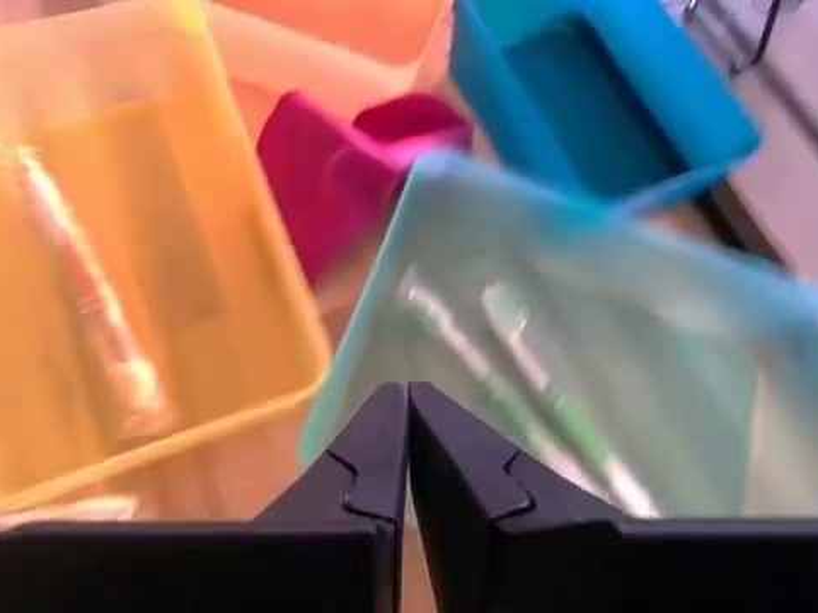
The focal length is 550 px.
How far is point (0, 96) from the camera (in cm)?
33.1
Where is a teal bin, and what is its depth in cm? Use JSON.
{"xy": [612, 118], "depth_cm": 40.4}
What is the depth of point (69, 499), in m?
0.281
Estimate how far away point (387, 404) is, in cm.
9.2
